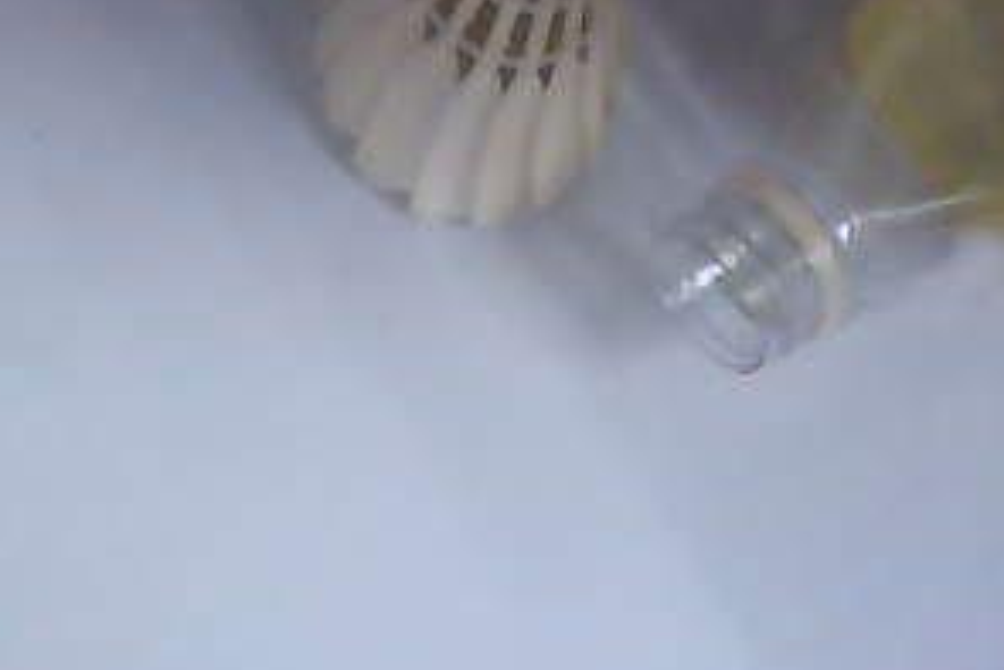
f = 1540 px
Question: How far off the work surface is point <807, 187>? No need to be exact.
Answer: 0.04 m

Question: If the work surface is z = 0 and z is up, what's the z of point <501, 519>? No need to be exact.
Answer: 0.00 m

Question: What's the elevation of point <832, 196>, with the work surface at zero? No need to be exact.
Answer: 0.04 m

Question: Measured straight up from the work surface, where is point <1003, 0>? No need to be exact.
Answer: 0.05 m

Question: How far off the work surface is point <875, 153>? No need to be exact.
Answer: 0.04 m

